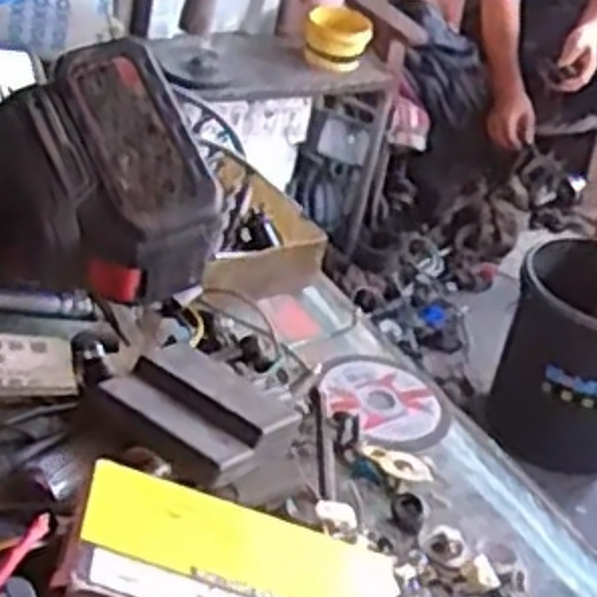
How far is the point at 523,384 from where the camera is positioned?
2.04 metres

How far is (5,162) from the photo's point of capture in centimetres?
49.9

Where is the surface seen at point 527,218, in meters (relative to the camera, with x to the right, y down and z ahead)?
(0.534, -0.190, 2.754)

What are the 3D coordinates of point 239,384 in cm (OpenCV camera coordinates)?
(-3.0, 4.2, 55.4)

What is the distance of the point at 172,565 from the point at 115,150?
0.18m

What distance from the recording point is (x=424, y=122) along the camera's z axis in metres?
2.38

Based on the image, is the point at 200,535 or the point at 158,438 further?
the point at 158,438

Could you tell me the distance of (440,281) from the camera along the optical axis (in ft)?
8.14

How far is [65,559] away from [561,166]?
243.5 cm

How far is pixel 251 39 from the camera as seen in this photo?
2.15 metres

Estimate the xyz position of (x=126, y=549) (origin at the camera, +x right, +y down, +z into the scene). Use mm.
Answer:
(-68, 99, 438)

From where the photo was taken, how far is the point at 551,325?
6.494 feet

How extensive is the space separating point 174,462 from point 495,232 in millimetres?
2220

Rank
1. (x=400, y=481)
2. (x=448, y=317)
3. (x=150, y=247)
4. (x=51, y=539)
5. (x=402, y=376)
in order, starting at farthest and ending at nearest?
(x=448, y=317) > (x=402, y=376) > (x=400, y=481) > (x=150, y=247) > (x=51, y=539)

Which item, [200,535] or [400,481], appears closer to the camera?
[200,535]

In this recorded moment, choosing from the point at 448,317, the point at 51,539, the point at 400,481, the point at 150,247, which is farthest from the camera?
the point at 448,317

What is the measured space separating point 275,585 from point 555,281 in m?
1.70

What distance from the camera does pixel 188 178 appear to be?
1.627 ft

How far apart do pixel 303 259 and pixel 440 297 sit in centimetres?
177.6

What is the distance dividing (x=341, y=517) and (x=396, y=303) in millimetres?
1814

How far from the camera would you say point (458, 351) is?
2.31 m

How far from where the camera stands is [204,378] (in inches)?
21.55
